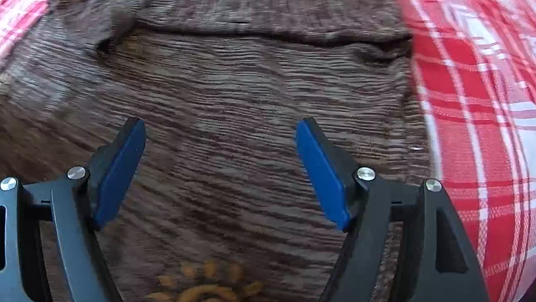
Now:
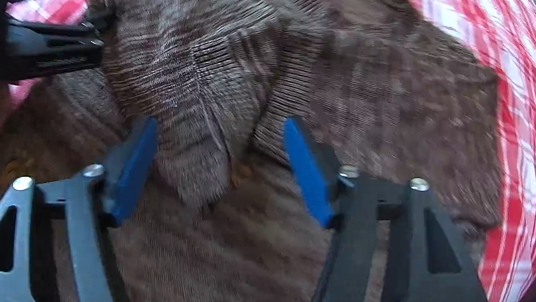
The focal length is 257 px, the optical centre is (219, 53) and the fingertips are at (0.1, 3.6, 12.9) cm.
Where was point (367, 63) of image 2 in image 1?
out of view
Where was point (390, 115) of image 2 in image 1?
out of view
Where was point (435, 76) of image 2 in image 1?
out of view
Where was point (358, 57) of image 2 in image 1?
out of view
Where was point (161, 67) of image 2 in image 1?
[91, 6]
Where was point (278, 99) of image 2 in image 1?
out of view
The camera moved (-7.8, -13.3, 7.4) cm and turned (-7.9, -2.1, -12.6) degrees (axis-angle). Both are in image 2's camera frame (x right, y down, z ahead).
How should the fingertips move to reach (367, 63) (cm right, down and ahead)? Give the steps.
In image 1: out of view, so can't triangulate
Depth by eye ≈ 18.0 cm
Right of the camera ≈ 11.8 cm
Down from the camera ≈ 0.8 cm
Offset = (right, down, depth) - fingertips = (11.8, 0.8, 18.0) - (0.1, 3.6, 12.9) = (11.7, -2.8, 5.1) cm
Between the fingers? no
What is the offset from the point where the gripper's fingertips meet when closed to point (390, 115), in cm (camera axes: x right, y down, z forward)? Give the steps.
In image 1: out of view, so can't triangulate
Depth by eye ≈ 16.1 cm
Right of the camera ≈ 13.1 cm
Down from the camera ≈ 4.7 cm
Offset = (right, down, depth) - fingertips = (13.1, 4.7, 16.1) - (0.1, 3.6, 12.9) = (13.0, 1.1, 3.2) cm
Between the fingers? no
